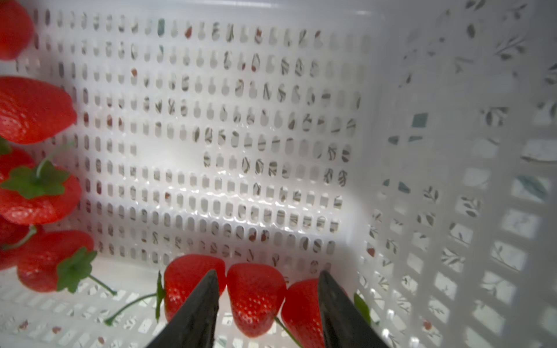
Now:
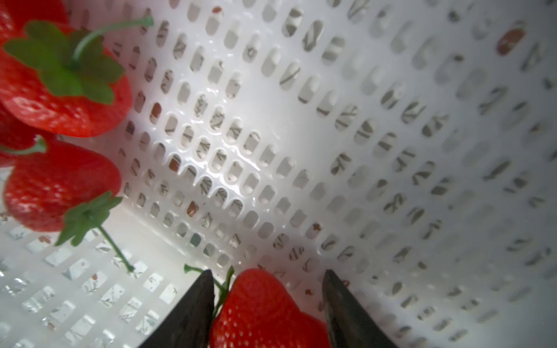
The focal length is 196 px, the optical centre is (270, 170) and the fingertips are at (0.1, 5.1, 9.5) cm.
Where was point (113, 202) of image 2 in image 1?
[91, 255]
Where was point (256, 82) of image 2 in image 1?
[144, 141]
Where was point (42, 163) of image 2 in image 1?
[36, 244]
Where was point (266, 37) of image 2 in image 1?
[137, 117]
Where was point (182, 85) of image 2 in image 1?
[107, 163]
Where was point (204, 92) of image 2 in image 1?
[119, 161]
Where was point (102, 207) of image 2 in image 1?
[84, 261]
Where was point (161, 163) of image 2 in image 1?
[114, 215]
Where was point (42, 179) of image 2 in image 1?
[37, 253]
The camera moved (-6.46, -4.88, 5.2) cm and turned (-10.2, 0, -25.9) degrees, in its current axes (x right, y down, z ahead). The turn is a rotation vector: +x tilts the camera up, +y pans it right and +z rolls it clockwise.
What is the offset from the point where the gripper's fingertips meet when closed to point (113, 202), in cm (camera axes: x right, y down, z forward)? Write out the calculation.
Match in image 1: (91, 255)
Lens distortion: small, but non-square pixels can throw off triangulation
Depth by eye ≈ 9.8 cm
Right of the camera = (x − centre x) × depth / focal length = (113 − 270) × 9.8 / 196 = -7.9 cm
Down from the camera = (y − centre y) × depth / focal length = (202 − 170) × 9.8 / 196 = 1.6 cm
From the fingertips = (right, down, depth) − fingertips = (-7.9, 1.6, 9.8) − (0.1, 5.1, 9.5) = (-8.0, -3.5, 0.3) cm
Would closing now pinch that exact spot? no
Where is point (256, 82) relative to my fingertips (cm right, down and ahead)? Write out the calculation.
Match in image 1: (144, 141)
Lens distortion: small
Without the rotation = (144, 141) rotated by (10.2, 0, 25.9) degrees = (170, 48)
Disparity in x = 170 − 256 = -86 px
Pixels from centre = 170 − 270 = -100 px
Depth = (focal length × move right − pixels from centre × move ahead) / disparity = (196 × (-6.46) − (-100) × 5.2) / (-86) = (-1266.16 − (-520)) / (-86) = -746.16 / (-86) = 8.7 cm
Right of the camera ≈ -0.6 cm
Down from the camera ≈ -3.7 cm
From the fingertips = (right, down, depth) − fingertips = (-0.6, -3.7, 8.7) − (0.1, 5.1, 9.5) = (-0.7, -8.8, -0.8) cm
Would closing now pinch that exact spot? no
